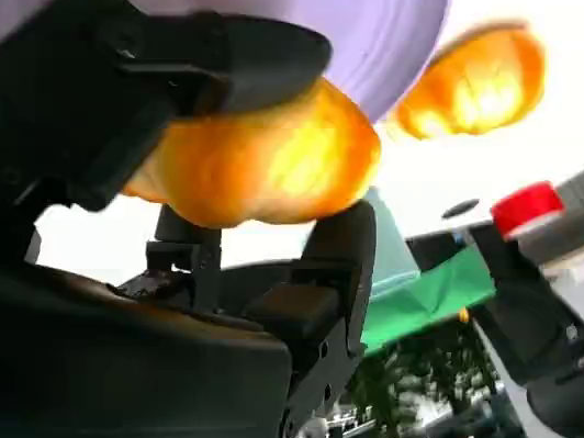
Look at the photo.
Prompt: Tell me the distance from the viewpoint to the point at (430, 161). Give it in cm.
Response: approx. 41.7cm

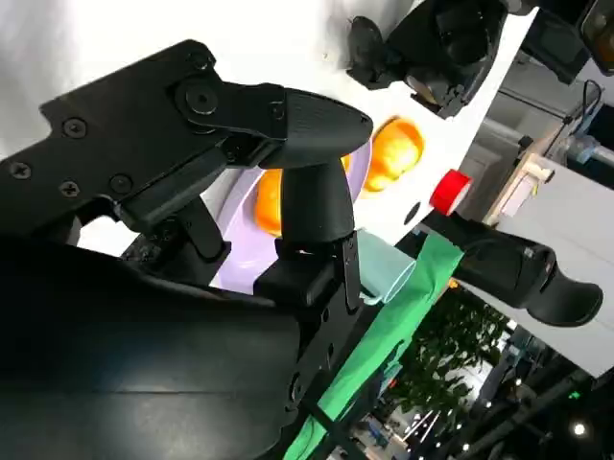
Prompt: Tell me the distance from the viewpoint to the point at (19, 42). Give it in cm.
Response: approx. 14.0cm

